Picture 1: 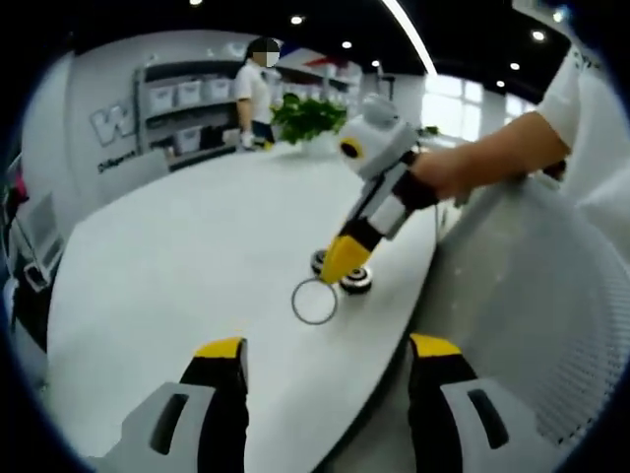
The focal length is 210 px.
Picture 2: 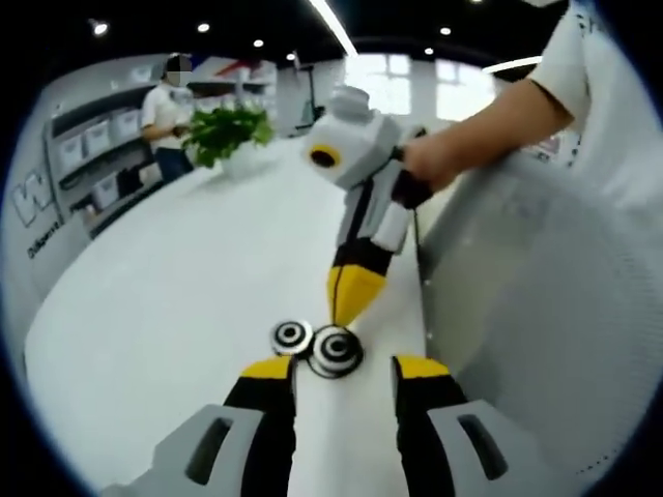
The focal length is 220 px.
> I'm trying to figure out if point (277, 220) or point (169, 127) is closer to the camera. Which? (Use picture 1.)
point (277, 220)
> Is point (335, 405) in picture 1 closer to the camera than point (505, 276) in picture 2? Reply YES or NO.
YES
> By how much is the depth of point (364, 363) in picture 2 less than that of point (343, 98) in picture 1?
314.6 centimetres
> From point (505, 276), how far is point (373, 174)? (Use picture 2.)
16.5 centimetres
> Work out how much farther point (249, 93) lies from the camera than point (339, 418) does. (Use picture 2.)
257.9 centimetres
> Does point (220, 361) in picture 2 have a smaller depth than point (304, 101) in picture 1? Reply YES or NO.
YES
